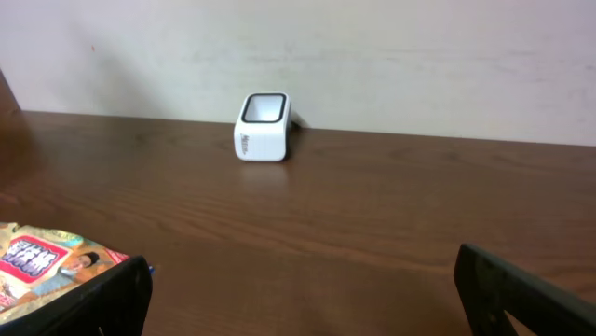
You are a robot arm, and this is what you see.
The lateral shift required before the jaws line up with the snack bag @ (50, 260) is 24 centimeters to the left.
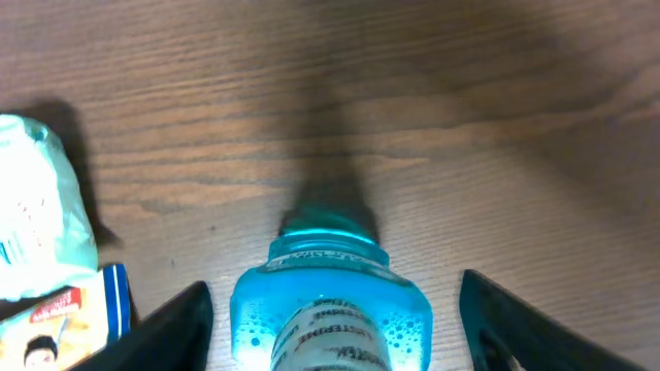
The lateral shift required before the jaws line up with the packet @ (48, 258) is 17 centimeters to the left.
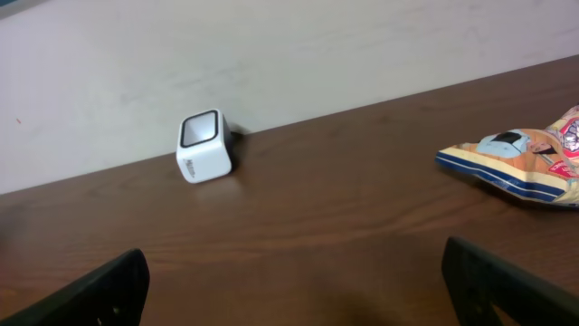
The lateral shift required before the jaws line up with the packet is 22 centimeters to the right.
